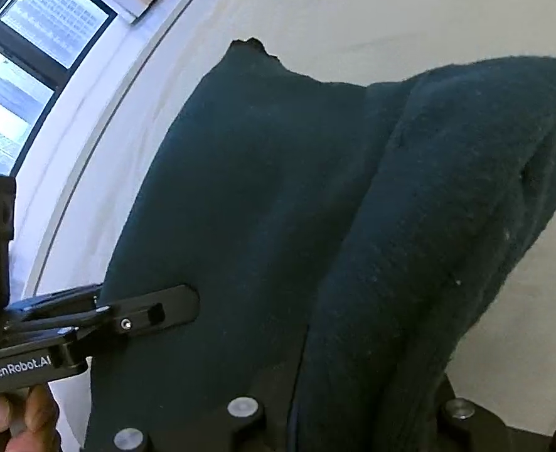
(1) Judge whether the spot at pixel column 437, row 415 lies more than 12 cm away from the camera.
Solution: no
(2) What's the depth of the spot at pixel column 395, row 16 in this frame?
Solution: 37.3 cm
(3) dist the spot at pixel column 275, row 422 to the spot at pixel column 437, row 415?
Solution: 3.7 cm
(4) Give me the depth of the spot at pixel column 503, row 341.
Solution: 16.7 cm
